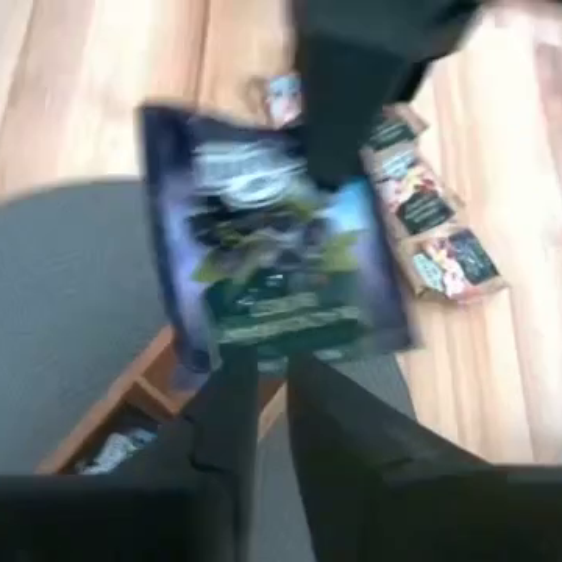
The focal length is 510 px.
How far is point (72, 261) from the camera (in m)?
0.330
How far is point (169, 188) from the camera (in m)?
0.133
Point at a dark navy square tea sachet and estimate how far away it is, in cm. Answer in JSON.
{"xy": [275, 266], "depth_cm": 13.3}
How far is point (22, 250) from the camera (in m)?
0.326
